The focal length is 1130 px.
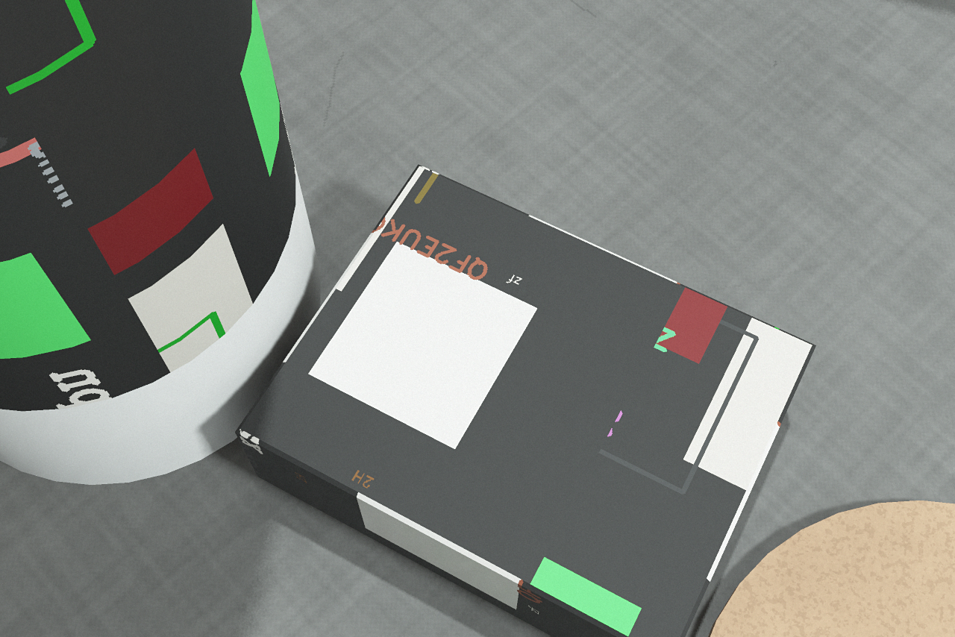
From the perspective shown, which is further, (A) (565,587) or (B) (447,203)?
(B) (447,203)

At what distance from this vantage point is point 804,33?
0.952 feet

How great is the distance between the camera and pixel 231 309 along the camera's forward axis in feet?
0.665

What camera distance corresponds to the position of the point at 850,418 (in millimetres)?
242

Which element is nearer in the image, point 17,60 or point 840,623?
point 17,60

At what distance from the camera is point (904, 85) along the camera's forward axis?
0.283m

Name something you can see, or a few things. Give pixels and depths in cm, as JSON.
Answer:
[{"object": "box", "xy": [527, 415], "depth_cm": 21.3}]

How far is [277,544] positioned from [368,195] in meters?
0.086

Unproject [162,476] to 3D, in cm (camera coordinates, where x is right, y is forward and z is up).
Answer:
(-6.6, 23.6, -3.3)

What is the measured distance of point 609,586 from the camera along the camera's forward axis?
0.198 meters

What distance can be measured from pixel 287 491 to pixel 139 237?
8.0 cm

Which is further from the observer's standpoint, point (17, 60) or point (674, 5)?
point (674, 5)

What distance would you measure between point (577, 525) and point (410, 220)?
0.072 m

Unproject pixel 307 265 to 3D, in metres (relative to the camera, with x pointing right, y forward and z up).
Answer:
(-0.035, 0.236, 0.011)

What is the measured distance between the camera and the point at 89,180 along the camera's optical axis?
152 millimetres

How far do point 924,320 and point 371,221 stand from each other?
0.127 m

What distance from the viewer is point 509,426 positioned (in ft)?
0.696

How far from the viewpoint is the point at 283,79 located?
28.3 cm
